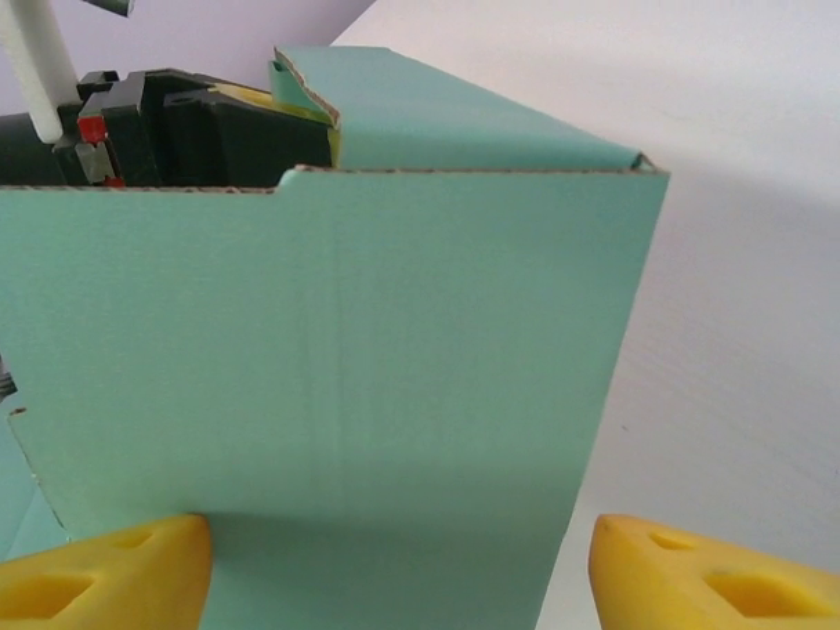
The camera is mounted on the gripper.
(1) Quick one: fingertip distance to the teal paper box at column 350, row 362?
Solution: ~3.6cm
